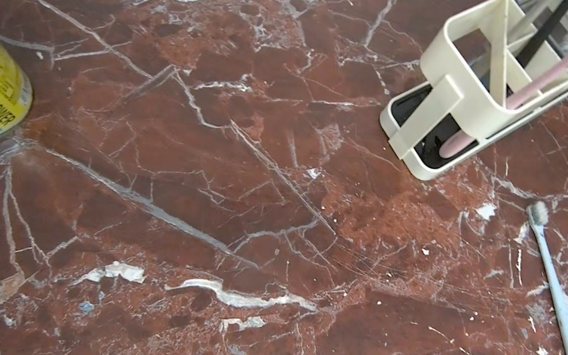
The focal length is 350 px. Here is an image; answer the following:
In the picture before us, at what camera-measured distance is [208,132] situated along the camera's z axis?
331 millimetres

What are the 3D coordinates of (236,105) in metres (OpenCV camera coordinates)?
(-0.047, -0.064, 0.346)

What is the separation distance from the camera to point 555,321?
31.2cm

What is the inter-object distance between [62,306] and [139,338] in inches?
2.57

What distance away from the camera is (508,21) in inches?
10.95

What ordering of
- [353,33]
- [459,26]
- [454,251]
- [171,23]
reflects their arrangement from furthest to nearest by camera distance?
[353,33]
[171,23]
[454,251]
[459,26]

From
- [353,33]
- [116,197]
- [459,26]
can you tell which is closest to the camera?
[459,26]

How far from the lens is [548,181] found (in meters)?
0.364

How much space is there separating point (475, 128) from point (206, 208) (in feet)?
0.723

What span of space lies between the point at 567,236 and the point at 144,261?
40.0 centimetres

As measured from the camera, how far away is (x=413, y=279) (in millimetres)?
308

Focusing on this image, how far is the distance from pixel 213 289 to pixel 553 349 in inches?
11.98

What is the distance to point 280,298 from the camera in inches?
11.27

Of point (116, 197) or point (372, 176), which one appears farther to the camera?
point (372, 176)

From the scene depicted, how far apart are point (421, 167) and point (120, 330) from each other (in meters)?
0.292

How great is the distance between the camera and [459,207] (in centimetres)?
34.0

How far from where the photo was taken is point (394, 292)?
30.1 centimetres

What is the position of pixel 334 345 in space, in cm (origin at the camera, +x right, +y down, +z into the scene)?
(4.1, 13.1, 27.8)

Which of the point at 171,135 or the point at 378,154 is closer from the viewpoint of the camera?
the point at 171,135

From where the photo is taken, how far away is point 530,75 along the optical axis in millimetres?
279

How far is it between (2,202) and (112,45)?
6.66 inches

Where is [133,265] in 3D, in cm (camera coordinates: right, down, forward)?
(-12.5, 6.9, 28.0)
